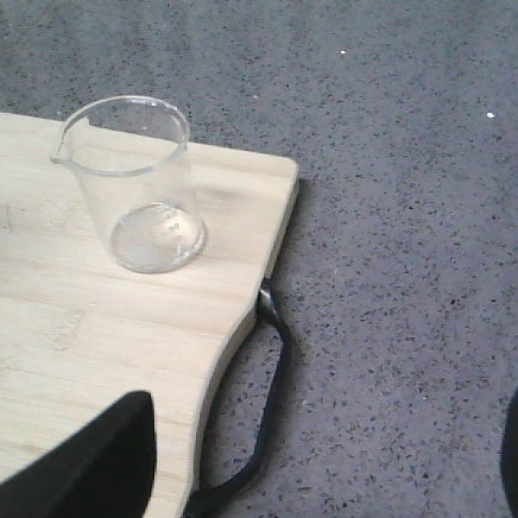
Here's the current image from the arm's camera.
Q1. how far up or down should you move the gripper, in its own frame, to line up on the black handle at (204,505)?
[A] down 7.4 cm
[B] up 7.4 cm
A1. A

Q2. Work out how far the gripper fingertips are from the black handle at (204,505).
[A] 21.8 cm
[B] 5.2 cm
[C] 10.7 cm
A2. C

